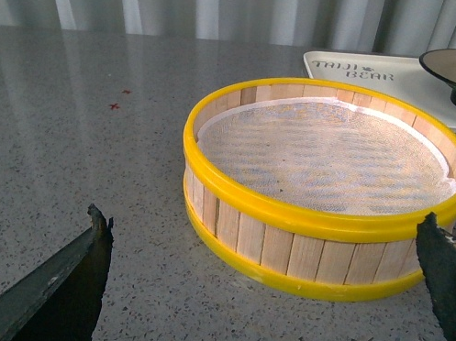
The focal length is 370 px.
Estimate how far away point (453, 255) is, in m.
0.084
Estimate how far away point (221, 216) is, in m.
0.240
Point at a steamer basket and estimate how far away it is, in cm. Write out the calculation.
Position in the image: (305, 252)
Endpoints: (185, 155), (453, 222)
Apparent size = √((453 - 185)² + (222 - 155)²) = 276 px
Actual size ≈ 17.5 cm
Distance = focal length × actual size / apparent size = 370 × 17.5 / 276 = 23.5 cm
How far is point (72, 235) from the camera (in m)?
0.271
